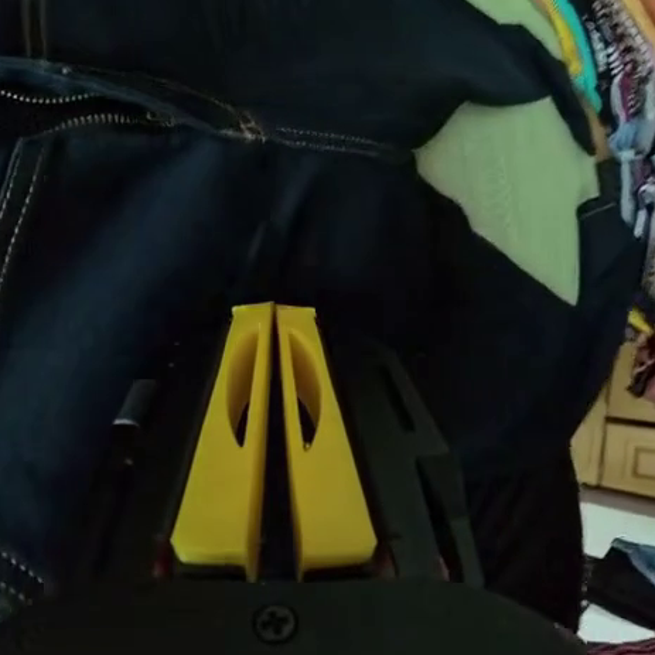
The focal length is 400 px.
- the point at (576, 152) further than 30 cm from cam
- Yes
